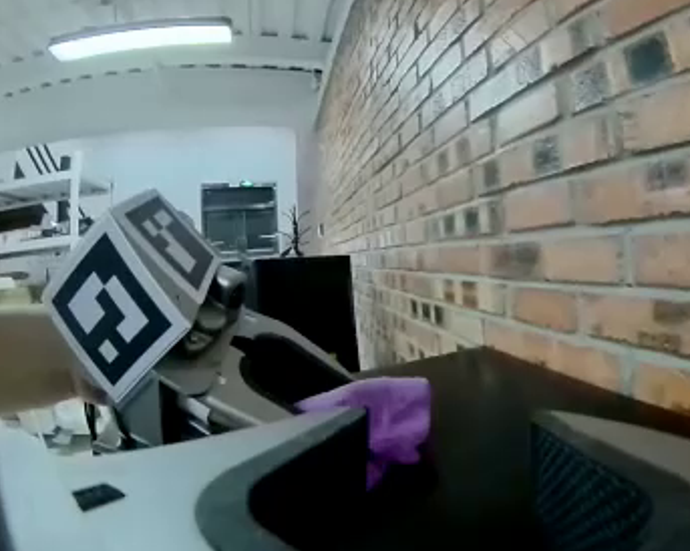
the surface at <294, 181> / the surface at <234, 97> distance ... 1191 millimeters
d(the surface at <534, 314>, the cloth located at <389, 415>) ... 253 millimeters
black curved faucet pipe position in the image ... Not found
